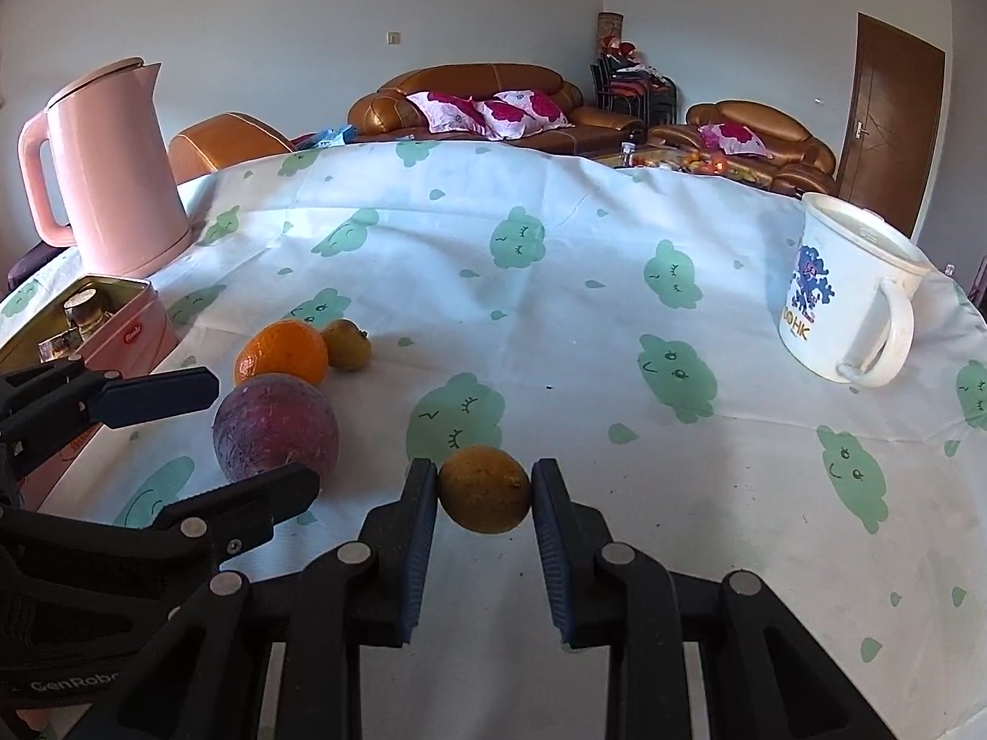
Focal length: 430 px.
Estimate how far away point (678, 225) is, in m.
0.295
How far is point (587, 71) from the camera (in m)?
3.474
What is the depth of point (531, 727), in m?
0.093
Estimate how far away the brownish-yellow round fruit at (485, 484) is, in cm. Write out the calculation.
True size ≈ 2.5 cm
Opposite edges: (485, 445), (485, 533)
Size in the image = 533 - 445 = 88 px
Distance = focal length × true size / size in the image = 430 × 2.5 / 88 = 12.2 cm
